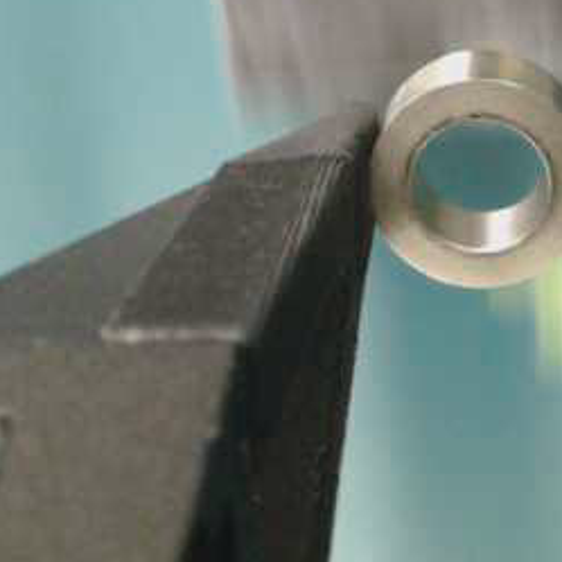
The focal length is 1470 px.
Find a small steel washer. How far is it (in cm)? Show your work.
Position in the image: (479, 258)
Edges: (481, 50), (481, 287)
Size in the image = 287 - 50 = 237 px
True size ≈ 2.6 cm
Distance from the camera = focal length · true size / size in the image = 1470 · 2.6 / 237 = 16.1 cm
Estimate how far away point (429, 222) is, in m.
0.162
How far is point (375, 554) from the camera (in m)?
0.270
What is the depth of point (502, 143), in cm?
25.2
